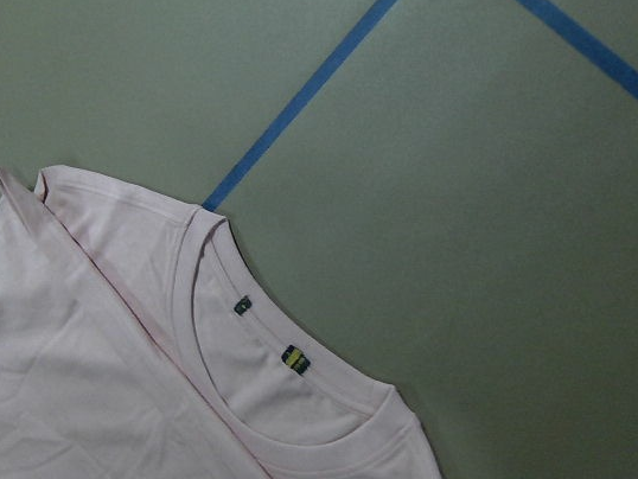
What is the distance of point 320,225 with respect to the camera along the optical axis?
1.108ft

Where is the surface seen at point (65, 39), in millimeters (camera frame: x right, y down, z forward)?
(-196, -155, 427)

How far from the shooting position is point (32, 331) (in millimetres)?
428

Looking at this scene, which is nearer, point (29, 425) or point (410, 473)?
point (410, 473)

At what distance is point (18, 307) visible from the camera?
0.436m

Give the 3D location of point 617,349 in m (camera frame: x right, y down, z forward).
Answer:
(0.149, 0.055, 0.274)

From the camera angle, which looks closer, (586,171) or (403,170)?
(586,171)

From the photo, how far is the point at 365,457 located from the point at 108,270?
22.4cm

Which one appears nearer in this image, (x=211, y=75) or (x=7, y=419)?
(x=211, y=75)

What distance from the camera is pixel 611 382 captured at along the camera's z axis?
274 millimetres

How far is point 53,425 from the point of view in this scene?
415mm

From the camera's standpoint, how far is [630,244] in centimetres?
27.4

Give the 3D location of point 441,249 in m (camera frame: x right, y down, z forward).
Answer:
(0.069, 0.006, 0.309)

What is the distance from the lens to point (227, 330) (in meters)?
0.360

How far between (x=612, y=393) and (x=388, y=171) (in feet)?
0.544

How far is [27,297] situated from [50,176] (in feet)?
0.319

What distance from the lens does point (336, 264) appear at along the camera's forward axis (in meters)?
0.332

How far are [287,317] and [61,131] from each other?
0.237 meters

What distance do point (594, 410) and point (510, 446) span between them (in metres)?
0.047

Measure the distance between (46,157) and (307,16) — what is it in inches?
9.23

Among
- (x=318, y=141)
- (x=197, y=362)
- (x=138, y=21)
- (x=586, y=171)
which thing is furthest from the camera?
(x=138, y=21)

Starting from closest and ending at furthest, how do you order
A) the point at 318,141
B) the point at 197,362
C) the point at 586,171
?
the point at 586,171, the point at 318,141, the point at 197,362

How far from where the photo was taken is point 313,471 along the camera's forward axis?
1.092 feet
